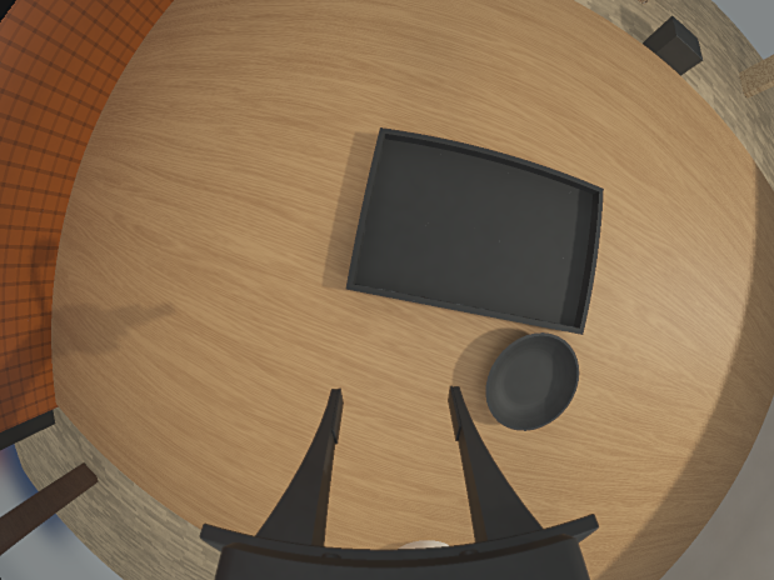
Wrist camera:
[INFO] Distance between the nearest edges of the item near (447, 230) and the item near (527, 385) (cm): 0.5
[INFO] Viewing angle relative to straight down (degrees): 4
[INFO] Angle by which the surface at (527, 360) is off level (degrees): 1
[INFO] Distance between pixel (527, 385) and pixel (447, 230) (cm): 17.9
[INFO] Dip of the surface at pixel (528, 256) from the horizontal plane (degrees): 0
